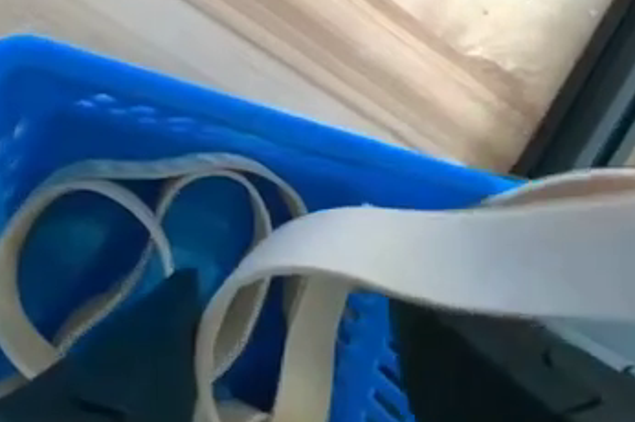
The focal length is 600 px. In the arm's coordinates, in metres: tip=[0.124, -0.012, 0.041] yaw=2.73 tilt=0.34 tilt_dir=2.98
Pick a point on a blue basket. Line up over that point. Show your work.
Blue basket: at (48, 125)
Where the gripper would land: (228, 206)
Error right in the image ≈ -0.042 m
Error up in the image ≈ 0.024 m
Image right, in the arm's axes = (cos(yaw), sin(yaw)) = (cos(2.73), sin(2.73)) = (-0.916, 0.400)
Image up, in the arm's axes = (-sin(yaw), cos(yaw)) = (-0.400, -0.916)
Move = error right * image right + error up * image up = -0.042 * (-0.916, 0.400) + 0.024 * (-0.400, -0.916) = (0.029, -0.039) m
Goal = tip + move = (0.124, -0.012) + (0.029, -0.039) = (0.153, -0.051) m
Distance to move = sqrt(0.029^2 + (-0.039)^2) = 0.049 m
Lined up already (within 0.02 m)? 0.049 >= 0.02, so no
